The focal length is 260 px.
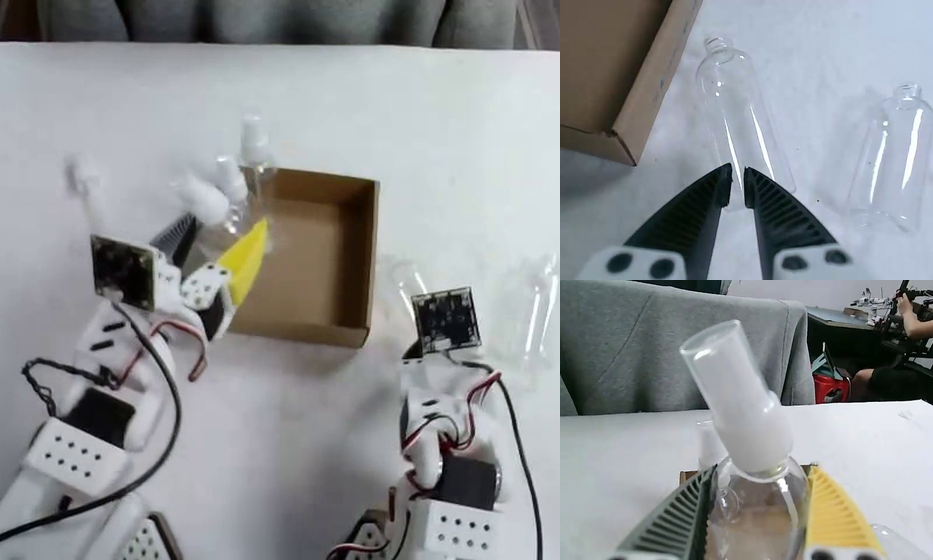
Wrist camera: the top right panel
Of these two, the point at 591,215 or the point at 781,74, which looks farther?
the point at 781,74

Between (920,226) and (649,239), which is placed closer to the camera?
(649,239)

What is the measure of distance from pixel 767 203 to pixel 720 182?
0.026 m

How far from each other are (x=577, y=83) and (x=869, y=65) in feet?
0.771

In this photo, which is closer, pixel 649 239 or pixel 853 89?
pixel 649 239

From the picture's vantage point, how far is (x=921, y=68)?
0.860 ft

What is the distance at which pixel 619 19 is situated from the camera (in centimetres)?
18.9

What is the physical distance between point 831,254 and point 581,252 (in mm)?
135

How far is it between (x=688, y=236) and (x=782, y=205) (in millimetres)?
39

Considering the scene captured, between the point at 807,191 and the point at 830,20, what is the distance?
0.166 metres

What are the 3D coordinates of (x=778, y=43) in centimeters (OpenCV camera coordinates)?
(2.3, -8.2, 22.3)

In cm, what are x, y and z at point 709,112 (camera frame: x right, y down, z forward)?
(-3.0, -2.0, 18.8)

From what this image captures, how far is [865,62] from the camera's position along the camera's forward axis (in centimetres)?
24.4

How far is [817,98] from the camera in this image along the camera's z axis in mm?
216

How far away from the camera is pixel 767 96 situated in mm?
204

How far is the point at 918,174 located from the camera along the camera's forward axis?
0.708ft

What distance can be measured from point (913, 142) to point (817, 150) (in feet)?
0.296

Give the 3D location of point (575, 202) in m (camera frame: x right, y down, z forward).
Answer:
(-0.099, 0.035, 0.149)

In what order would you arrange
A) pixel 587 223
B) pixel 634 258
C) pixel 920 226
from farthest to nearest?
pixel 920 226
pixel 587 223
pixel 634 258

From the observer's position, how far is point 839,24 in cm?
25.1

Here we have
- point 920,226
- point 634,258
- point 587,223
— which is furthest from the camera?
point 920,226

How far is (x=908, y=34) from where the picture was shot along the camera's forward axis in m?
0.274

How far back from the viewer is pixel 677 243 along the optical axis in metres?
0.085
